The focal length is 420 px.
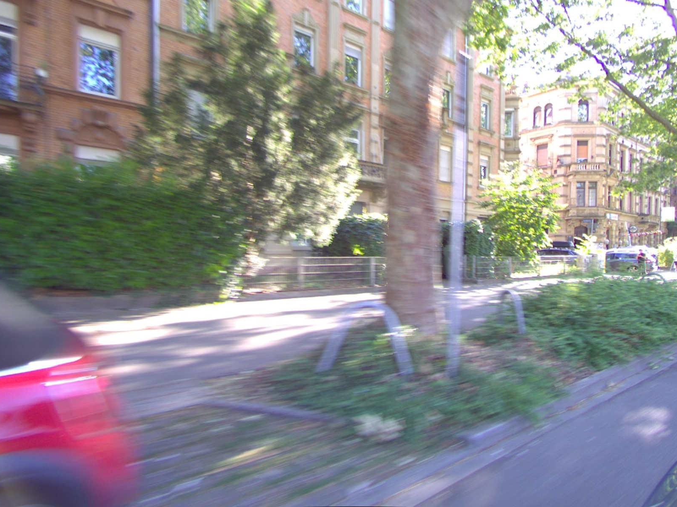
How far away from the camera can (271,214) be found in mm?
11900

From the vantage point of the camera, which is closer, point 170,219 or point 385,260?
point 385,260

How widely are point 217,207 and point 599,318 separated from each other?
7.42 metres

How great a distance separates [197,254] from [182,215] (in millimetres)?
848

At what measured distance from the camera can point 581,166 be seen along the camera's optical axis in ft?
118

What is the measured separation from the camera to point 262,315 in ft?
26.5

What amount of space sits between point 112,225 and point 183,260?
154 centimetres

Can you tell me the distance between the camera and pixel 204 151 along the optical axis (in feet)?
28.6

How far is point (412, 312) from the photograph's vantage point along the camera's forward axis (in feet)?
28.6

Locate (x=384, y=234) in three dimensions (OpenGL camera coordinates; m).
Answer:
(0.52, 0.21, -4.72)

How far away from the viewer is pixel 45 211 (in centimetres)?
746

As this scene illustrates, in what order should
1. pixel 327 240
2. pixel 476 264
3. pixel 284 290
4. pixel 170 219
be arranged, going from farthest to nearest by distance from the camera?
pixel 476 264
pixel 327 240
pixel 284 290
pixel 170 219

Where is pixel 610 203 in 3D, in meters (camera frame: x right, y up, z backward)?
(25.09, 4.48, -37.72)

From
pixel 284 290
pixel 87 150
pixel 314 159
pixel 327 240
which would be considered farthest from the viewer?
pixel 87 150

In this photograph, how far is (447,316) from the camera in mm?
8328

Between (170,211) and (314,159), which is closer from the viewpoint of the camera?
(170,211)

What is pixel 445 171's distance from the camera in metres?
24.0

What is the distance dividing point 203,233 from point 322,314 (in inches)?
125

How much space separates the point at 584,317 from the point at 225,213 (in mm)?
7186

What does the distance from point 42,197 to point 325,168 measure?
6.55 m

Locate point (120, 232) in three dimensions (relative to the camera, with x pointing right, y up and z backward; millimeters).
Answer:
(-4206, 398, -8284)

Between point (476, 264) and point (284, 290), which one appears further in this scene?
point (476, 264)

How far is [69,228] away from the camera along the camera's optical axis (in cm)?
768
